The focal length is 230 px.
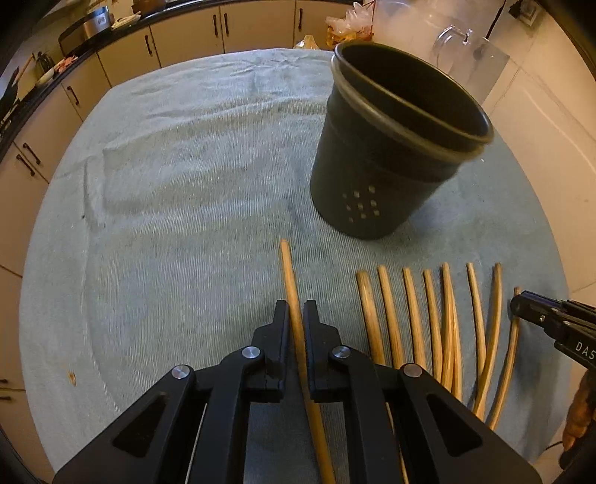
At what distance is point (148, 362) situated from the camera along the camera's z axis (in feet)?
0.322

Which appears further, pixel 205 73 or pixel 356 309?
pixel 205 73

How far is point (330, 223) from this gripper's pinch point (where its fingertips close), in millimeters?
53

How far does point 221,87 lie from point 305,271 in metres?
0.221

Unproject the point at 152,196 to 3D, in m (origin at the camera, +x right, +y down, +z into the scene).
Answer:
(-0.103, -0.037, 0.138)

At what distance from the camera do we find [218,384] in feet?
0.198

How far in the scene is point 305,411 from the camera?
3.74 inches

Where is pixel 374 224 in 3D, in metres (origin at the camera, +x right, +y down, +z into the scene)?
(0.042, -0.013, 0.119)

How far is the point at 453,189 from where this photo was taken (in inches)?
6.27

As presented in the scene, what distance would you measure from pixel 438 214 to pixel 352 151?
10.4 centimetres

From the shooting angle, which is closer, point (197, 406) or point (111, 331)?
point (197, 406)

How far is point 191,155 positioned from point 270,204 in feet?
0.264

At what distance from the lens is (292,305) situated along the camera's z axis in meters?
0.117

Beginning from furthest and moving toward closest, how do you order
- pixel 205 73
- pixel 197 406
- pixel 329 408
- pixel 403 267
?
1. pixel 205 73
2. pixel 403 267
3. pixel 329 408
4. pixel 197 406

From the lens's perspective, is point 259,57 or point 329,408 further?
point 259,57

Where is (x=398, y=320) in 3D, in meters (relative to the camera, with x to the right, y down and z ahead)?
(0.058, 0.041, 0.118)

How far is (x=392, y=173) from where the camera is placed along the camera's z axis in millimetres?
83

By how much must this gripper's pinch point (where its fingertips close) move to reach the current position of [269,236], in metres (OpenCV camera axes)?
(-0.016, -0.041, 0.001)

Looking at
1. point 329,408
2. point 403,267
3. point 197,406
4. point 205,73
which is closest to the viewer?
point 197,406

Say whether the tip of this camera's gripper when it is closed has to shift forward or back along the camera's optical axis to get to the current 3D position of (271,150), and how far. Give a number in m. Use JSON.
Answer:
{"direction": "forward", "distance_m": 0.028}

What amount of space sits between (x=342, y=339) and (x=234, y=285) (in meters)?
0.065

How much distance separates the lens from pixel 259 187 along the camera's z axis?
0.474ft

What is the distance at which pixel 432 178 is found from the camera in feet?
0.259

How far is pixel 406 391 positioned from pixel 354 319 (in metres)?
0.060

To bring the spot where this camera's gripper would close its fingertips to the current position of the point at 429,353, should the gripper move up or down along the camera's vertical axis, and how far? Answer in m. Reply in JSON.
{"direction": "down", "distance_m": 0.029}

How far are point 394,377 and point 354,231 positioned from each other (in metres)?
0.084

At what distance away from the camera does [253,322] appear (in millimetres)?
113
